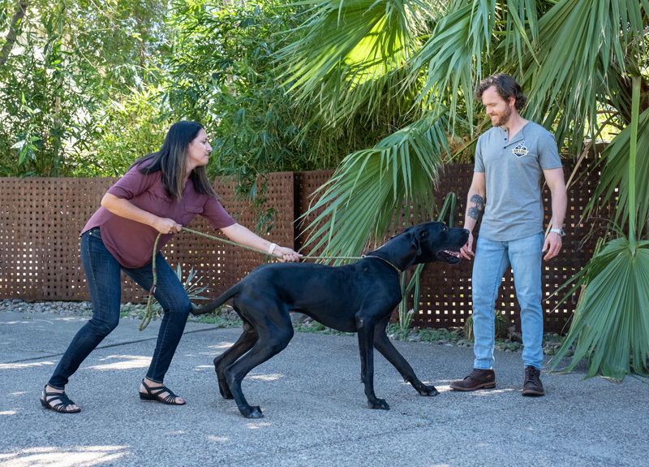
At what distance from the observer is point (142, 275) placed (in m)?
3.70

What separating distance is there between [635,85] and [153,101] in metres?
7.21

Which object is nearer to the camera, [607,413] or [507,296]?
[607,413]

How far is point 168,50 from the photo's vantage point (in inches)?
386

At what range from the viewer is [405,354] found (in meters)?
5.34

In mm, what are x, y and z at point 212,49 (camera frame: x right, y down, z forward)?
(-1287, -2101, 7590)

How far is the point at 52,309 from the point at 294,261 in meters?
5.70

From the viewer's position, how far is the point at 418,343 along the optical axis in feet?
19.3

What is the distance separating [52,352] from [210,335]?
1.47 m

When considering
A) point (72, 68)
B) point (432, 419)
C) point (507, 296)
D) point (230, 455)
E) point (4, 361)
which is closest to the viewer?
point (230, 455)

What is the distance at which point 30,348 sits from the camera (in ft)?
18.6

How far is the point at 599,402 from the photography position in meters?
3.74

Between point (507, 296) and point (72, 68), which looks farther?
point (72, 68)

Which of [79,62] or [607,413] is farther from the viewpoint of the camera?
[79,62]

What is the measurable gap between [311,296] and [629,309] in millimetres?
1924

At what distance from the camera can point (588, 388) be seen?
13.3 ft

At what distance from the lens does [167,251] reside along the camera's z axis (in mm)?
8344

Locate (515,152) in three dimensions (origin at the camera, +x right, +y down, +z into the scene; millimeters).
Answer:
(1119, -475, 3879)

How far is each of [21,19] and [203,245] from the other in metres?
4.71

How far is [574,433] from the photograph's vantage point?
317 centimetres

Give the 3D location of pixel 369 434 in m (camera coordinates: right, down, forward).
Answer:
(0.21, 0.96, 3.16)

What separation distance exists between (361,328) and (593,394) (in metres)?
1.47

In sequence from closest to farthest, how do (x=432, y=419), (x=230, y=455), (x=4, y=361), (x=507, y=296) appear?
(x=230, y=455)
(x=432, y=419)
(x=4, y=361)
(x=507, y=296)
